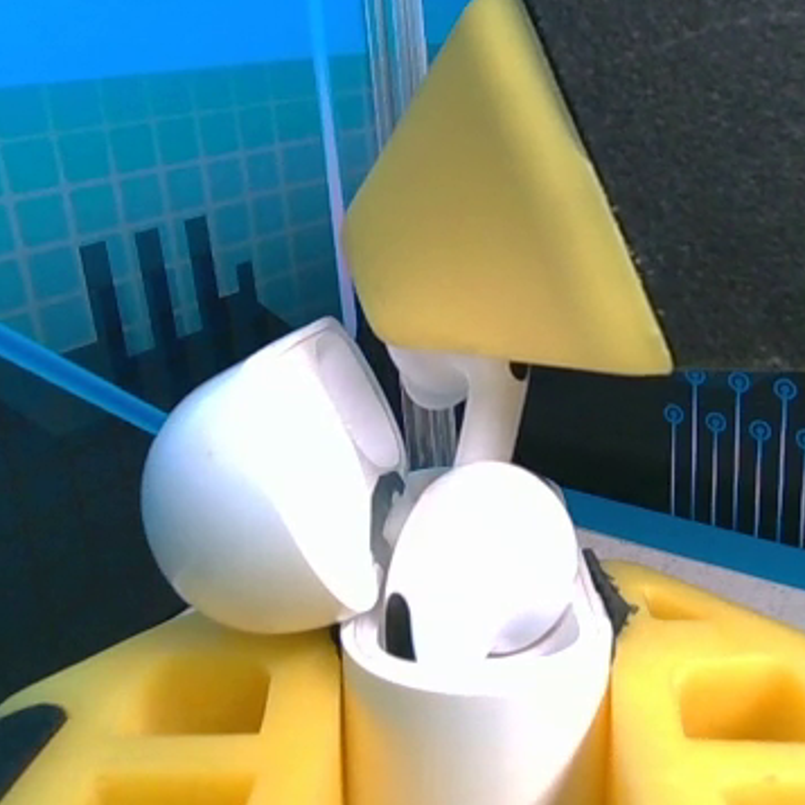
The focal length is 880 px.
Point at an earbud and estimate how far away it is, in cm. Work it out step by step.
Location: (488, 553)
Edge pixels: (391, 563), (578, 563)
Span in pixels = 578 - 391 = 187 px
Actual span: about 1.7 cm
Depth = focal length * actual span / span in pixels = 880 * 1.7 / 187 = 8.0 cm
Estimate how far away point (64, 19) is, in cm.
55.8
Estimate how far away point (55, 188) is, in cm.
56.5
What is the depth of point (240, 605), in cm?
7.6
